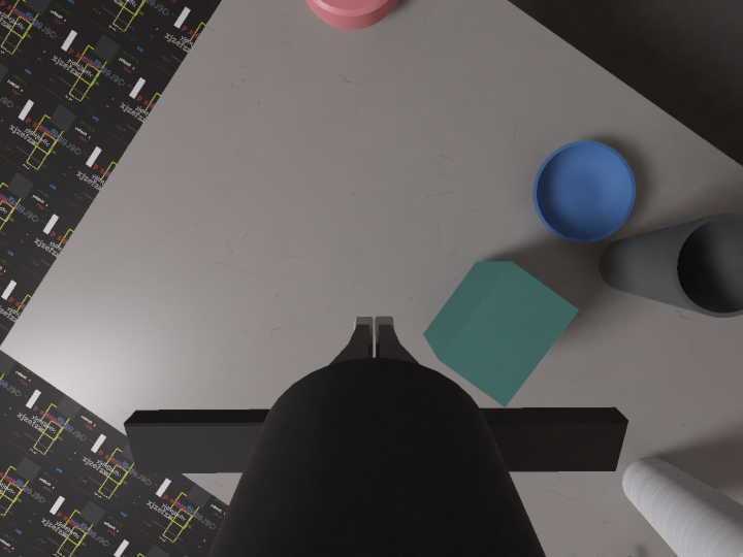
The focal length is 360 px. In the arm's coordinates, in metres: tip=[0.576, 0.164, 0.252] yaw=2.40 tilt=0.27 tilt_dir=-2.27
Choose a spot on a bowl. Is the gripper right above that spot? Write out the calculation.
Bowl: pixel (584, 192)
Going straight down, the gripper lands at: (376, 292)
Error right in the image ≈ 0.181 m
Error up in the image ≈ 0.086 m
Image right, in the arm's axes = (cos(yaw), sin(yaw)) = (cos(2.40), sin(2.40)) = (-0.737, 0.675)
Image up, in the arm's axes = (-sin(yaw), cos(yaw)) = (-0.675, -0.737)
Move = error right × image right + error up × image up = 0.181 × (-0.737, 0.675) + 0.086 × (-0.675, -0.737) = (-0.191, 0.059) m
Target = tip + move = (0.576, 0.164) + (-0.191, 0.059) = (0.385, 0.223) m
Length of the move = √((-0.191)² + 0.059²) = 0.200 m
Lined up (within 0.02 m)? 0.200 ≥ 0.02, so no
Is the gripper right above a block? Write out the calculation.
Block: pixel (497, 327)
Going straight down, the gripper lands at: (376, 292)
Error right in the image ≈ 0.081 m
Error up in the image ≈ -0.016 m
Image right, in the arm's axes = (cos(yaw), sin(yaw)) = (cos(2.40), sin(2.40)) = (-0.737, 0.675)
Image up, in the arm's axes = (-sin(yaw), cos(yaw)) = (-0.675, -0.737)
Move = error right × image right + error up × image up = 0.081 × (-0.737, 0.675) + (-0.016) × (-0.675, -0.737) = (-0.049, 0.066) m
Target = tip + move = (0.576, 0.164) + (-0.049, 0.066) = (0.527, 0.230) m
Length of the move = √((-0.049)² + 0.066²) = 0.082 m
Lined up (within 0.02 m)? 0.082 ≥ 0.02, so no
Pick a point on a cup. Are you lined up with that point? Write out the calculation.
Cup: pixel (698, 265)
Going straight down, the gripper lands at: (376, 292)
Error right in the image ≈ 0.245 m
Error up in the image ≈ 0.023 m
Image right, in the arm's axes = (cos(yaw), sin(yaw)) = (cos(2.40), sin(2.40)) = (-0.737, 0.675)
Image up, in the arm's axes = (-sin(yaw), cos(yaw)) = (-0.675, -0.737)
Move = error right × image right + error up × image up = 0.245 × (-0.737, 0.675) + 0.023 × (-0.675, -0.737) = (-0.196, 0.148) m
Target = tip + move = (0.576, 0.164) + (-0.196, 0.148) = (0.380, 0.312) m
Length of the move = √((-0.196)² + 0.148²) = 0.246 m
Lined up (within 0.02 m)? 0.246 ≥ 0.02, so no
